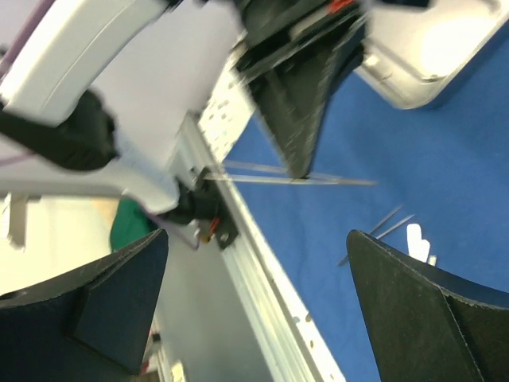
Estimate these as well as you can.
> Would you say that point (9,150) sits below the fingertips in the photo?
No.
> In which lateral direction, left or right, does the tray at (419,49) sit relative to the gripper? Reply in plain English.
To bring the tool in line with the tray at (419,49), nudge it right.
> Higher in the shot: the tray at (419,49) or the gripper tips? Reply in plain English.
In the shot, the tray at (419,49) appears higher than the gripper tips.
